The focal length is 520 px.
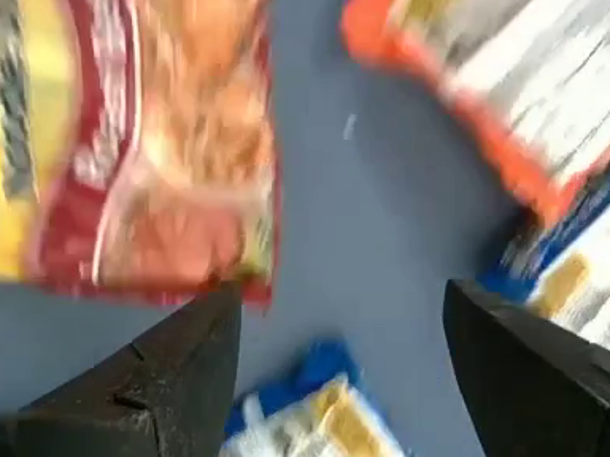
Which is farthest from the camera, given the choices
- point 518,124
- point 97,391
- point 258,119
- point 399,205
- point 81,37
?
point 399,205

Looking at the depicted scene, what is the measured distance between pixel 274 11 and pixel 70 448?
0.16m

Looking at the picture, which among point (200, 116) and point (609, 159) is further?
point (609, 159)

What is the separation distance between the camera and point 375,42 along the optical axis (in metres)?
0.18

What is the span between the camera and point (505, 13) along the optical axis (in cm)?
16.7

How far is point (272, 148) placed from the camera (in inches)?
6.27

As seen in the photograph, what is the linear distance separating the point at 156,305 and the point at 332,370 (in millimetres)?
71

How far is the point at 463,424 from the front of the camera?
0.24 m

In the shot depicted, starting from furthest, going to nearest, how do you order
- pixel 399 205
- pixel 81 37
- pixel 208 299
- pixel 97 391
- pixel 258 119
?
pixel 399 205 → pixel 258 119 → pixel 81 37 → pixel 208 299 → pixel 97 391

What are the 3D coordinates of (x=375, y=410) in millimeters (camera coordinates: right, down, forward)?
(27, 70, 199)

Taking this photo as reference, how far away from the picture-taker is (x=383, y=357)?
0.735ft

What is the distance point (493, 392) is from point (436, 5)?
0.13 meters

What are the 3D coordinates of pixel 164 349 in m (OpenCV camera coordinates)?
(-0.020, 0.017, 0.073)

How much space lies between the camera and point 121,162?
0.15 m

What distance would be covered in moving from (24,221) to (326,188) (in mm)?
103

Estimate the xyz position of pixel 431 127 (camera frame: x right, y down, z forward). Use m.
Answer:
(0.050, -0.040, 0.204)

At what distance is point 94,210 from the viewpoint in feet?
0.49

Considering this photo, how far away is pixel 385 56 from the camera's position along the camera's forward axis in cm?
18.4

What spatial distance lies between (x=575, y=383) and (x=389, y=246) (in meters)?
0.15

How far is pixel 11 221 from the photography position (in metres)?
0.14

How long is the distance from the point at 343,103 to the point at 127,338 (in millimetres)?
119

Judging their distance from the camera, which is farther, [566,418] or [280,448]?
[280,448]
